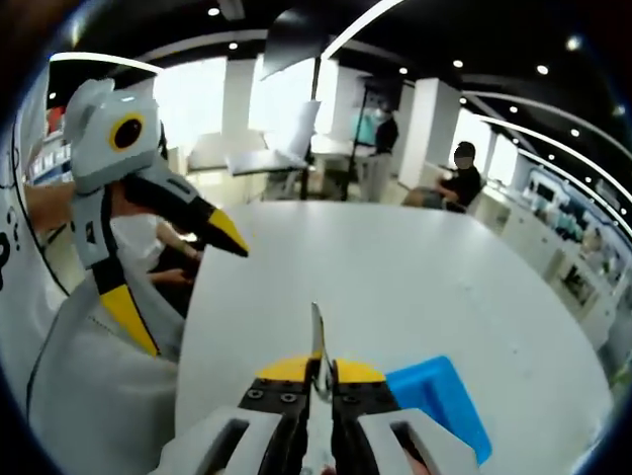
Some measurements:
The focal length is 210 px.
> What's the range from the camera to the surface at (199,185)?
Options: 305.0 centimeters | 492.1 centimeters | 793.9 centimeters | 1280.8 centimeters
305.0 centimeters
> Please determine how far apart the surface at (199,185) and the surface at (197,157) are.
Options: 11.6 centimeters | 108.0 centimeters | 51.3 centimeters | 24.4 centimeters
108.0 centimeters
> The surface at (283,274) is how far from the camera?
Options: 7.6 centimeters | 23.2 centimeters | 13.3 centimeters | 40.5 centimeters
40.5 centimeters
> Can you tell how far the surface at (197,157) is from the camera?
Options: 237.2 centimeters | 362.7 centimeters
362.7 centimeters
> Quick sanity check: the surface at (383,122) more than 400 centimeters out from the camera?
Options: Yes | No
No
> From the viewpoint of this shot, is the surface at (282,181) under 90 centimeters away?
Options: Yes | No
No
